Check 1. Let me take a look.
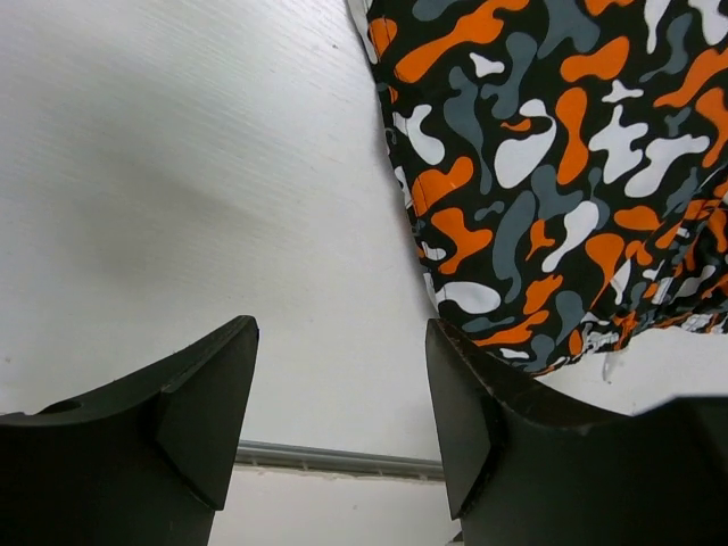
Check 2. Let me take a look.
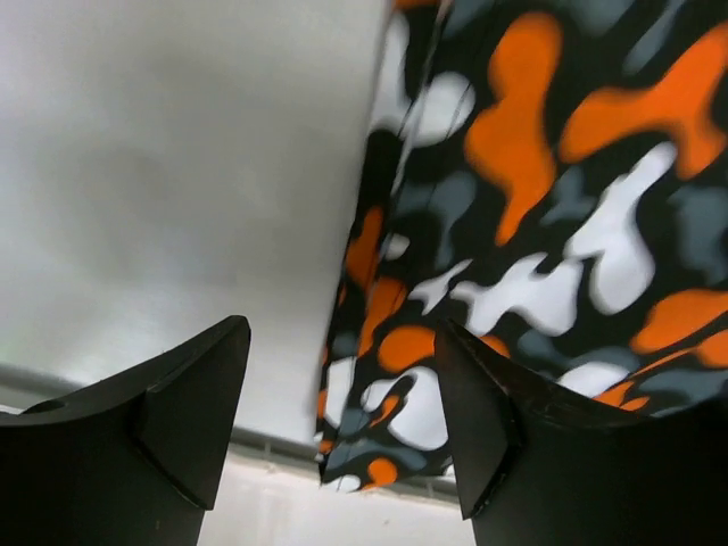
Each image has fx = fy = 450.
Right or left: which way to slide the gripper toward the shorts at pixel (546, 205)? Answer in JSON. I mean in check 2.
{"estimate": "right"}

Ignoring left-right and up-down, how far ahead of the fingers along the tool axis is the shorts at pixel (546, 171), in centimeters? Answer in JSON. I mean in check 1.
{"estimate_cm": 15.2}

